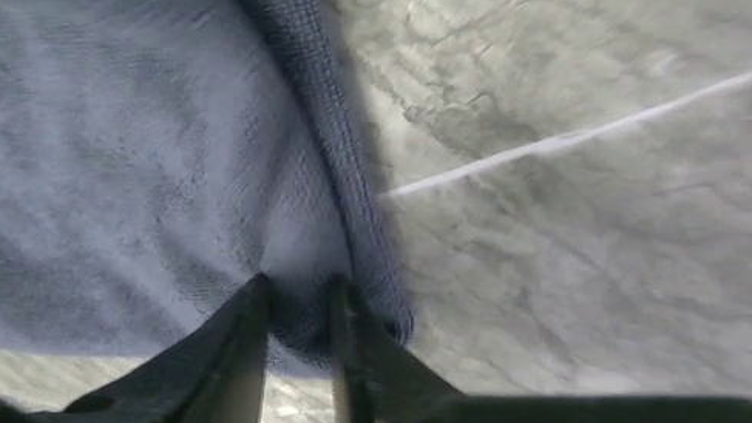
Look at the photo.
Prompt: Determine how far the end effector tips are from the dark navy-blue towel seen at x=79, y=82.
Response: 7.2 cm

